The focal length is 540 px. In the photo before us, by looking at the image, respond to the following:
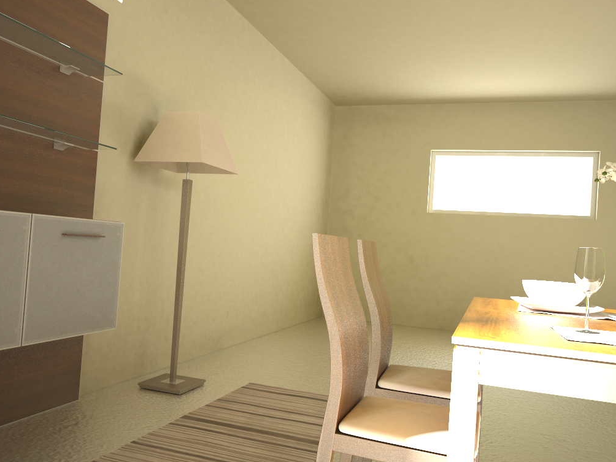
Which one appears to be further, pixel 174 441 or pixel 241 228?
pixel 241 228

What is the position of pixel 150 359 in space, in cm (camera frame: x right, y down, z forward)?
(-112, 91, 384)

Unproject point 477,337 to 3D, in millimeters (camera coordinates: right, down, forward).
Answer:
(395, 249, 1270)

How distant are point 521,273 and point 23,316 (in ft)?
19.6

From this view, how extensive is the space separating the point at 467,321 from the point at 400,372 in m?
0.74

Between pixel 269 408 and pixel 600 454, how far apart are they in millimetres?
1797

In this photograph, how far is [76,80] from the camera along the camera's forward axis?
9.79 feet

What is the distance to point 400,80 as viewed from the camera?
6410 millimetres

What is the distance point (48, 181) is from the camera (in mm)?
2840

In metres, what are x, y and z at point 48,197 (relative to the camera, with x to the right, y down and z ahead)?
(-1.36, -0.18, 2.84)

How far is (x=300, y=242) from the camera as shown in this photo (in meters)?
6.65

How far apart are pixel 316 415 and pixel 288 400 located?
0.32 m

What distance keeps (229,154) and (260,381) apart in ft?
5.26

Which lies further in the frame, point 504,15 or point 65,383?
point 504,15

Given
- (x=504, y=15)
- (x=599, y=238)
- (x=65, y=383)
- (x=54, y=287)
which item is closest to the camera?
(x=54, y=287)

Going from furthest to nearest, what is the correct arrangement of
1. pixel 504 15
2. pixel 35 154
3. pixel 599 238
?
1. pixel 599 238
2. pixel 504 15
3. pixel 35 154

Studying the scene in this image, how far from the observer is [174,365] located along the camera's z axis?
11.6ft

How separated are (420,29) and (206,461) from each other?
13.3 ft

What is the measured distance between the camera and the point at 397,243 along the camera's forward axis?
7373 millimetres

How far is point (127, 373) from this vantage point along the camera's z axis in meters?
3.61

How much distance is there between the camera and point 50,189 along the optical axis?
9.36 feet

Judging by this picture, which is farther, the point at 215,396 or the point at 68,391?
the point at 215,396

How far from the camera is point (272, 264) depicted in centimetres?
585
